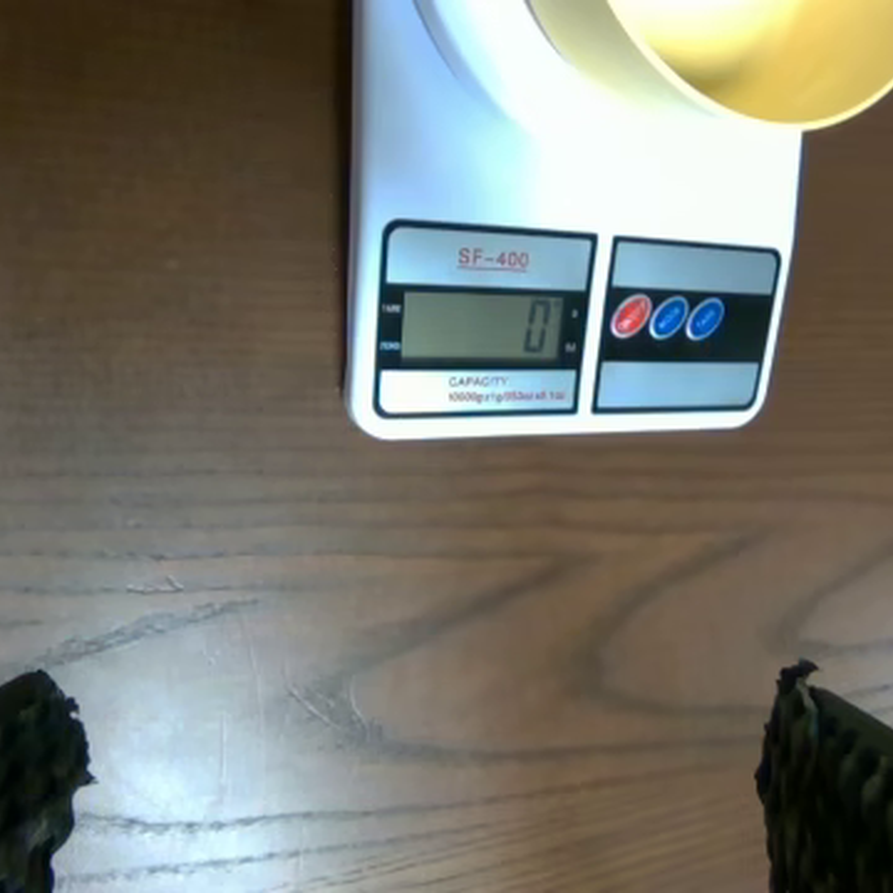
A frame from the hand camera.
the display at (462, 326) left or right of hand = right
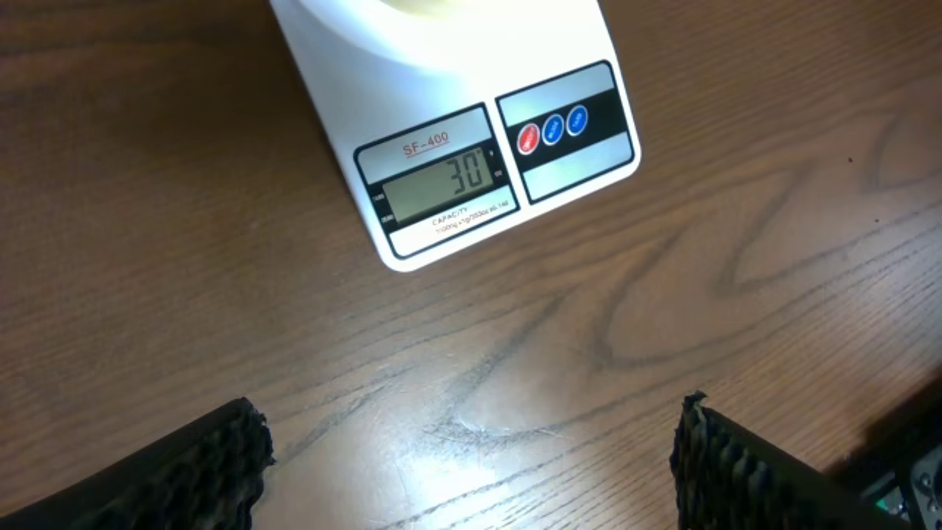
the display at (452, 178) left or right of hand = left
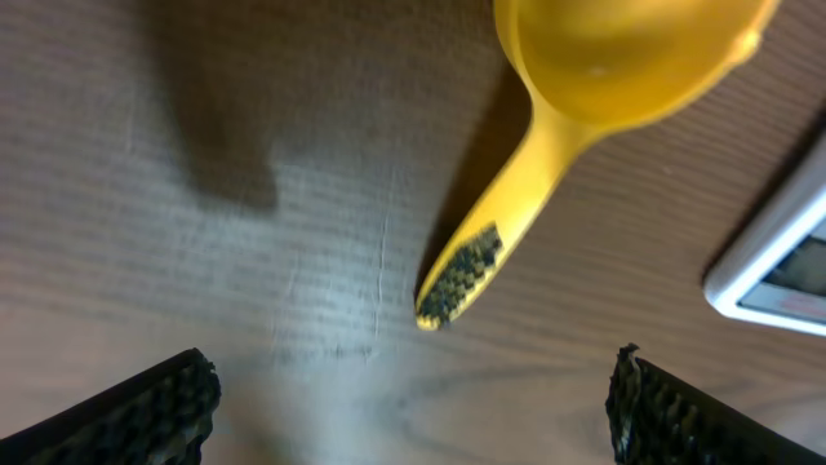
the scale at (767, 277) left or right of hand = right
